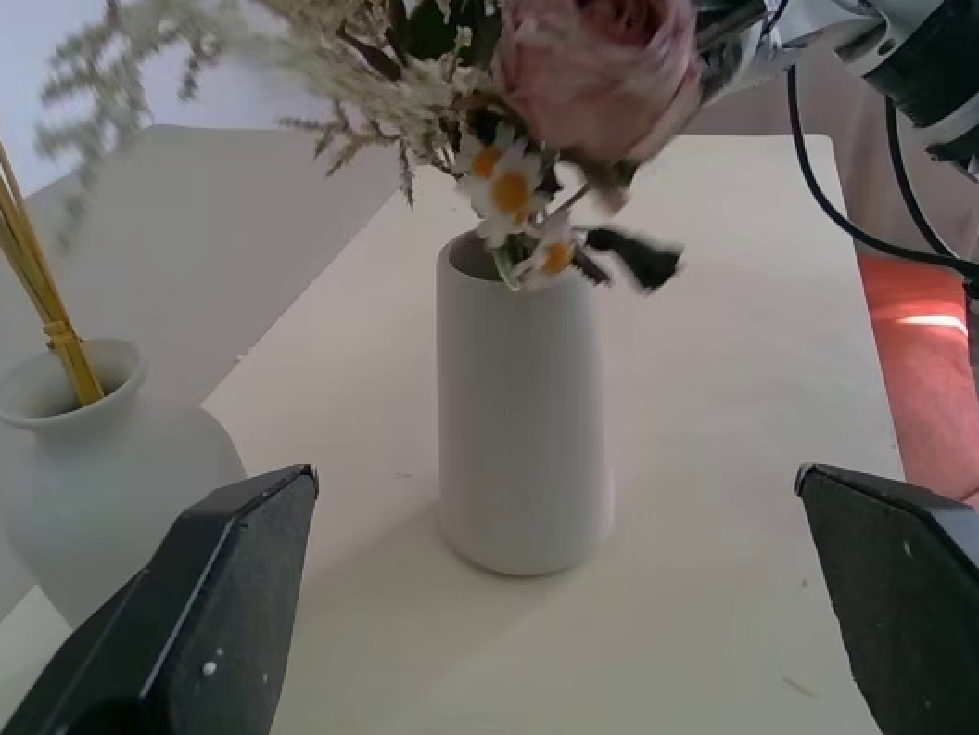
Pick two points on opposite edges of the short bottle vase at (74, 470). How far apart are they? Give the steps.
Actual size ≈ 6.3 cm
Endpoints: (8, 530), (155, 399)
Size in pixels = √((155 - 8)² + (530 - 399)²) = 197 px
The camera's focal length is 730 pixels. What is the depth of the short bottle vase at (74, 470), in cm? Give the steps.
Depth = focal length × actual size / size in pixels = 730 × 6.3 / 197 = 23.3 cm
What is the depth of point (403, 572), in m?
0.332
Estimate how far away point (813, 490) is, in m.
0.101
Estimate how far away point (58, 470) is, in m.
0.223
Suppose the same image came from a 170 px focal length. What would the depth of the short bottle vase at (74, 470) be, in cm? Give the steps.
Depth = focal length × actual size / size in pixels = 170 × 6.3 / 197 = 5.4 cm
